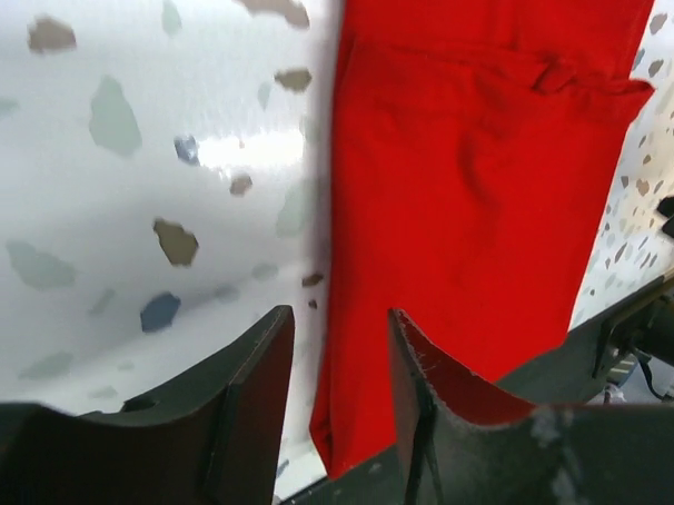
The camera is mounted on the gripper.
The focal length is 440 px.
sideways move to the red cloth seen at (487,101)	Right by 6.1 cm
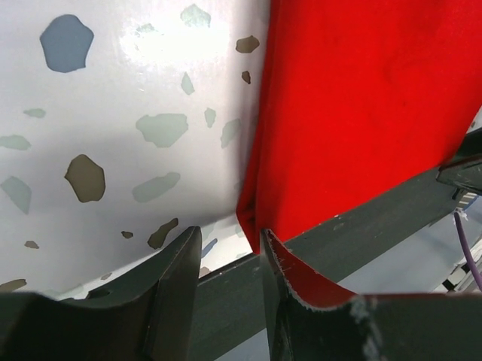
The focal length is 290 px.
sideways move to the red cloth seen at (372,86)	Right by 7.1 cm
